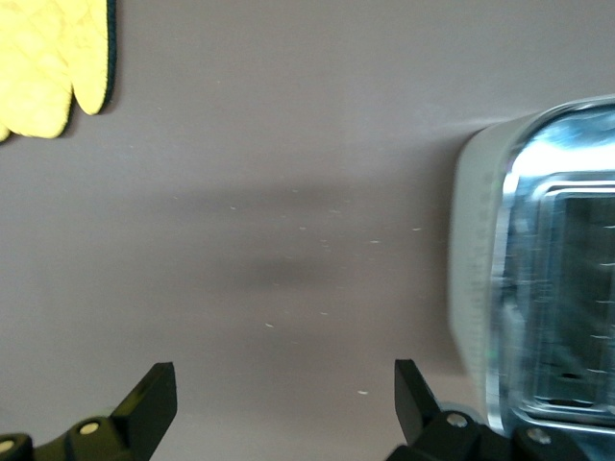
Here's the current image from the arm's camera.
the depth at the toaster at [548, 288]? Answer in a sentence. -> The distance between the lens and the toaster at [548, 288] is 9.1 inches.
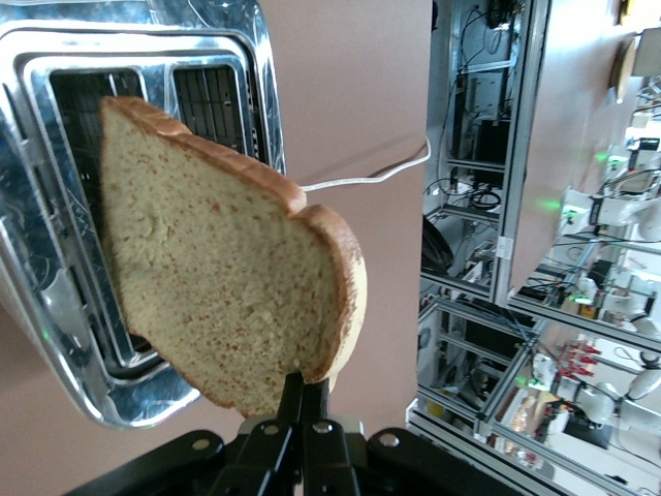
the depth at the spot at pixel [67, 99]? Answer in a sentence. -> The distance between the lens and the spot at pixel [67, 99] is 6.6 inches.
